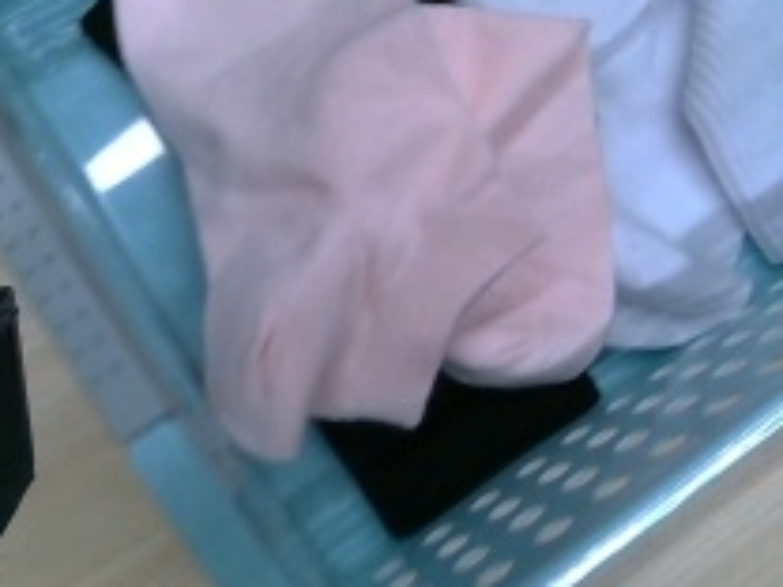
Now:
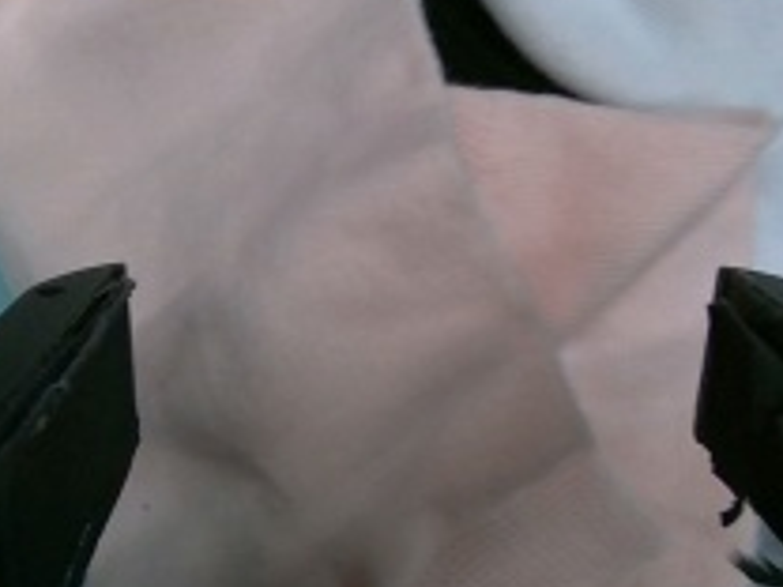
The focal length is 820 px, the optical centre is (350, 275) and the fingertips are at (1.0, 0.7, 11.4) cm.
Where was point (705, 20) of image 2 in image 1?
out of view
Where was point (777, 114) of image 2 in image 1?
[596, 24]
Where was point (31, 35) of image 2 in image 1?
out of view
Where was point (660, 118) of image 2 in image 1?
[529, 17]
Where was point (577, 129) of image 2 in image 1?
[485, 21]
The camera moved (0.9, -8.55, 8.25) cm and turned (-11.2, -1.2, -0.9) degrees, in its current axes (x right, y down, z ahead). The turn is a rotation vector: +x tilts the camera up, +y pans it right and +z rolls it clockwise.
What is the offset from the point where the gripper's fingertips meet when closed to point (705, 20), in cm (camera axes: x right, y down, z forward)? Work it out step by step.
In image 1: out of view, so can't triangulate
Depth ≈ 13.0 cm
Right of the camera = (x - centre x) * depth / focal length = (705 - 350) * 13.0 / 820 = 5.6 cm
Down from the camera = (y - centre y) * depth / focal length = (20 - 275) * 13.0 / 820 = -4.0 cm
From the fingertips = (right, down, depth) - fingertips = (5.6, -4.0, 13.0) - (1.0, 0.7, 11.4) = (4.6, -4.7, 1.6) cm
Would closing now pinch that exact spot? no
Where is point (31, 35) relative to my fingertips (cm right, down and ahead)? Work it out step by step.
In image 1: out of view, so can't triangulate
Depth ≈ 13.1 cm
Right of the camera = (x - centre x) * depth / focal length = (31 - 350) * 13.1 / 820 = -5.1 cm
Down from the camera = (y - centre y) * depth / focal length = (35 - 275) * 13.1 / 820 = -3.8 cm
From the fingertips = (right, down, depth) - fingertips = (-5.1, -3.8, 13.1) - (1.0, 0.7, 11.4) = (-6.1, -4.5, 1.7) cm
Would closing now pinch that exact spot? no
